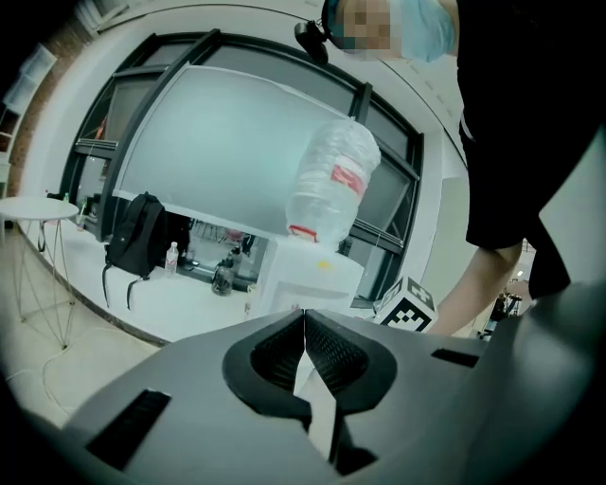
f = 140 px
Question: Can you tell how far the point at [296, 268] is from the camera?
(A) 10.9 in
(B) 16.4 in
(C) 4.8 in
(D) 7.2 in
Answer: B

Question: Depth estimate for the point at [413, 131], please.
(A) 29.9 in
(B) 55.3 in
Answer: B

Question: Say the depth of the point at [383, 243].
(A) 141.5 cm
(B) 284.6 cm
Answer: A

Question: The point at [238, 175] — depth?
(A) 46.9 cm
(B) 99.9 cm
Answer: B

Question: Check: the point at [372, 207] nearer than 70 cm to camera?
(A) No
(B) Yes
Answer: A

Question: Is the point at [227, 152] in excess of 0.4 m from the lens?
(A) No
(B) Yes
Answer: B

